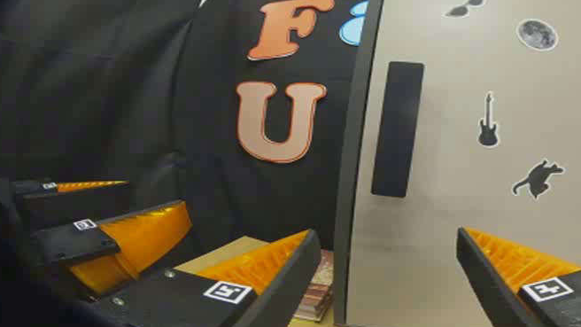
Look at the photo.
1. What's the depth to the cabinet door at (508, 136)? Use centimetres.
around 20.3 centimeters
2. What's the depth to the spot at pixel (391, 150)? Use centimetres.
around 23.5 centimeters
3. What's the depth to the spot at pixel (443, 50)? Use centimetres.
around 22.5 centimeters
